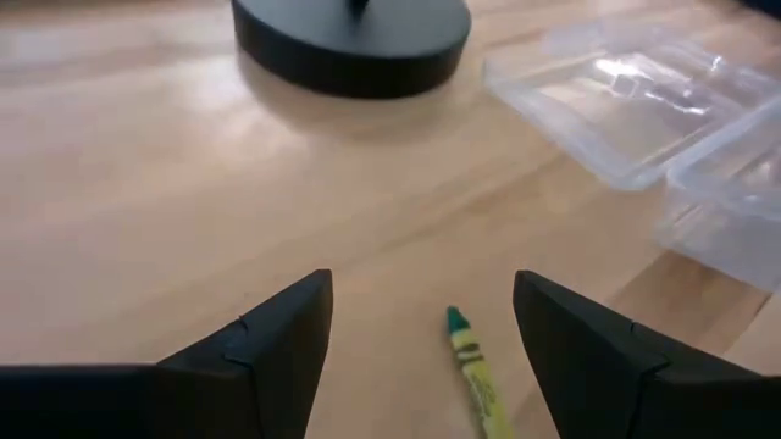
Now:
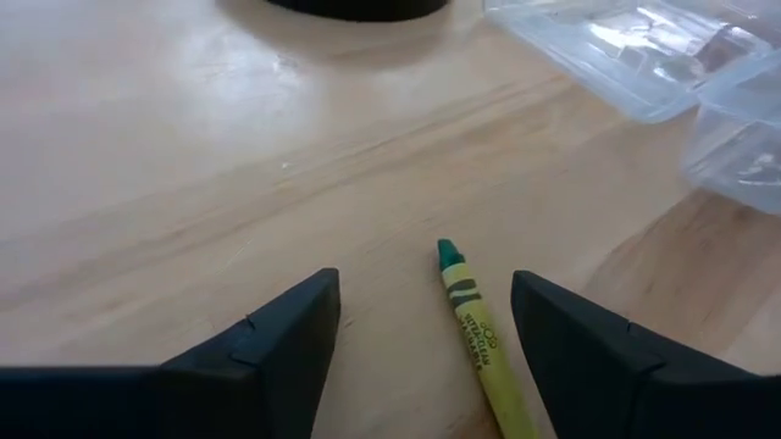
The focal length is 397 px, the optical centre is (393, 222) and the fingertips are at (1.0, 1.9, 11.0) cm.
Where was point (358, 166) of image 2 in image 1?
[376, 242]
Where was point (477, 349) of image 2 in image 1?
[481, 403]
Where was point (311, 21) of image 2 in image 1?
[331, 101]
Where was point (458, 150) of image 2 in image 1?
[462, 221]
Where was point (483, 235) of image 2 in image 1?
[482, 303]
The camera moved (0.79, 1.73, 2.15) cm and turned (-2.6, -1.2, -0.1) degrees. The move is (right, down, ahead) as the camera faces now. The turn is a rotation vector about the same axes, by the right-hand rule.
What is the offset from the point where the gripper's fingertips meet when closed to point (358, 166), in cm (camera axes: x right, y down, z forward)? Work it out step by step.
Same point in image 1: (376, 242)
Lens distortion: small
Without the rotation = (376, 242) rotated by (2.6, 1.2, 0.1) degrees = (384, 224)
Disparity in y = 224 - 166 = 58 px
Pixels from centre = 224 - 222 = 2 px
Depth = (focal length × move down - pixels from centre × move ahead) / disparity = (397 × 1.73 - 2 × 2.15) / 58 = (686.81 - 4.3) / 58 = 682.51 / 58 = 11.8 cm
Right of the camera = (x - centre x) × depth / focal length = (358 - 393) × 11.8 / 397 = -1.0 cm
Down from the camera = (y - centre y) × depth / focal length = (166 - 222) × 11.8 / 397 = -1.7 cm
Offset = (right, down, depth) - fingertips = (-1.0, -1.7, 11.8) - (1.0, 1.9, 11.0) = (-2.0, -3.6, 0.8) cm
Is that point where the fingertips would close? no
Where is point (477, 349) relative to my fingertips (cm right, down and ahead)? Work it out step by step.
Same point in image 1: (481, 403)
Lens distortion: small
Without the rotation = (481, 403) rotated by (2.6, 1.2, 0.1) degrees = (488, 383)
Disparity in y = 383 - 349 = 34 px
Pixels from centre = 383 - 222 = 161 px
Depth = (focal length × move down - pixels from centre × move ahead) / disparity = (397 × 1.73 - 161 × 2.15) / 34 = (686.81 - 346.15) / 34 = 340.66 / 34 = 10.0 cm
Right of the camera = (x - centre x) × depth / focal length = (477 - 393) × 10.0 / 397 = 2.1 cm
Down from the camera = (y - centre y) × depth / focal length = (349 - 222) × 10.0 / 397 = 3.2 cm
Offset = (right, down, depth) - fingertips = (2.1, 3.2, 10.0) - (1.0, 1.9, 11.0) = (1.1, 1.3, -1.0) cm
Is that point where the fingertips would close? yes
